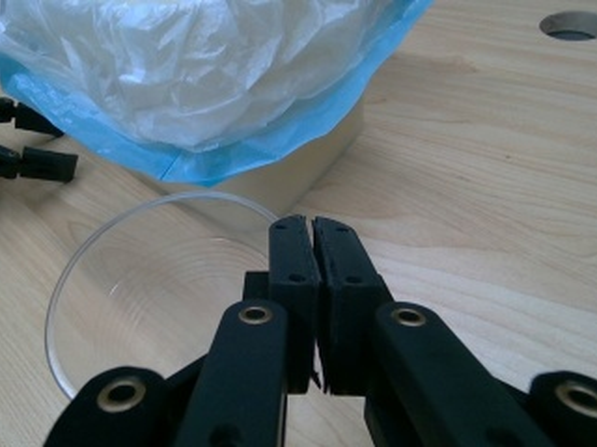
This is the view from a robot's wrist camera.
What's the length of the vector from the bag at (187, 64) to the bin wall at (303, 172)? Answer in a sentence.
A string stretched from the bag at (187, 64) to the bin wall at (303, 172) would measure 12.2 centimetres.
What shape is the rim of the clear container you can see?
Round, like a circle
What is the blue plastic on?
The blue plastic is over the top of the pale bin-like container.
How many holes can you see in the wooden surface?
I can see one hole in the wooden surface.
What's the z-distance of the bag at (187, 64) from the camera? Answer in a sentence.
Along the camera's viewing axis, the bag at (187, 64) is 14.7 centimetres out.
